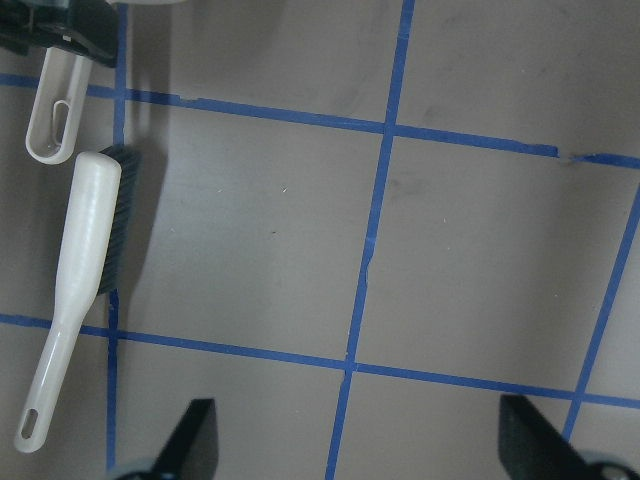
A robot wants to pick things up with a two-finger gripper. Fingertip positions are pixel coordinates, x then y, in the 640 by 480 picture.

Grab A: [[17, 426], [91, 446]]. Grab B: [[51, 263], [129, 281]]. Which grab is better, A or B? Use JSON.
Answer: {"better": "B", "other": "off_balance"}

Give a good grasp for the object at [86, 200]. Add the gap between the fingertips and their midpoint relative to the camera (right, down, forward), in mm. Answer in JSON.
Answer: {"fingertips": [[53, 280], [119, 299]], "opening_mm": 63, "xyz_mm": [-220, 47, 434]}

